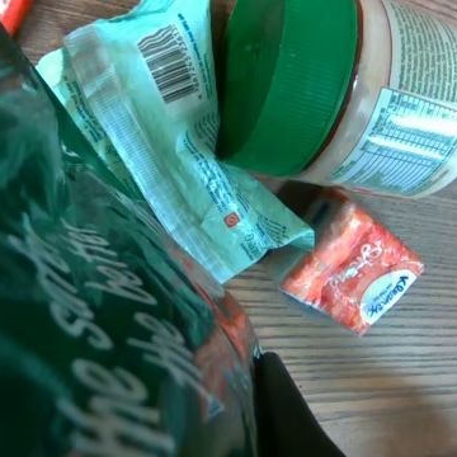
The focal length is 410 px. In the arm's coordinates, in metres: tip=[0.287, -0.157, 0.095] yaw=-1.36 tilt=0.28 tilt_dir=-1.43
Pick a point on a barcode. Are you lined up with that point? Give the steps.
Barcode: at (160, 45)
Spot straight below the gripper: (187, 240)
Offset right in the image ≈ -0.003 m
Offset up in the image ≈ 0.065 m
Image right, in the arm's axes = (cos(yaw), sin(yaw)) = (cos(-1.36), sin(-1.36)) = (0.209, -0.978)
Image up, in the arm's axes = (-sin(yaw), cos(yaw)) = (0.978, 0.209)
Move = offset right * image right + offset up * image up = -0.003 * (0.209, -0.978) + 0.065 * (0.978, 0.209) = (0.063, 0.017) m
New position = tip + move = (0.287, -0.157) + (0.063, 0.017) = (0.350, -0.140) m
Distance to move = sqrt(0.063^2 + 0.017^2) = 0.065 m
Lined up (within 0.02 m)? 0.065 >= 0.02, so no
